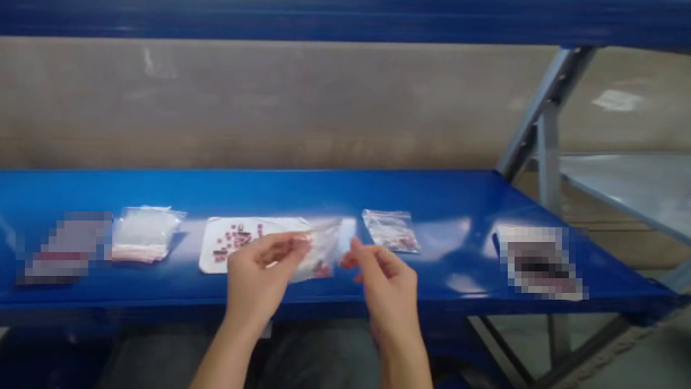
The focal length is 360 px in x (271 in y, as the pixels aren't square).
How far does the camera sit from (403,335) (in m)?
0.34

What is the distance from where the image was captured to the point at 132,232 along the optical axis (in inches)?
18.52

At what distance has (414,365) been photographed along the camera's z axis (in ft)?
1.09

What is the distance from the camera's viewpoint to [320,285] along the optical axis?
1.419ft

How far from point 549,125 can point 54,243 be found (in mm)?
880

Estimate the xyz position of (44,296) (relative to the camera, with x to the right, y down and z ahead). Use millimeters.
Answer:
(-392, 181, 427)

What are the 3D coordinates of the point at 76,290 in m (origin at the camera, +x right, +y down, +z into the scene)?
(-0.351, 0.170, 0.435)

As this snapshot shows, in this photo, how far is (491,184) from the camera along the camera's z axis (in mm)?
898

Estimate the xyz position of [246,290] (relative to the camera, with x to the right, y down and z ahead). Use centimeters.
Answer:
(-8.8, 11.1, 32.0)

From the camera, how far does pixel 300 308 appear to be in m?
0.67

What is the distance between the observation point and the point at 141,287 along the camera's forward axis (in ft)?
1.48

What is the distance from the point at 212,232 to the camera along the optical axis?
52.9 cm

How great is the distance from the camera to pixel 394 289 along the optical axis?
35.5 cm
